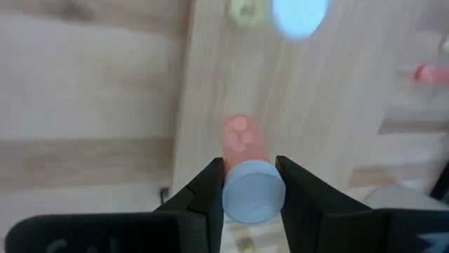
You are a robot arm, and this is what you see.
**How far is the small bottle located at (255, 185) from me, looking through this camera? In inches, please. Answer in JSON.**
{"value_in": 3.2}

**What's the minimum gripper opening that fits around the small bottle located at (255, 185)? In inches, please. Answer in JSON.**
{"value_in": 0.8}

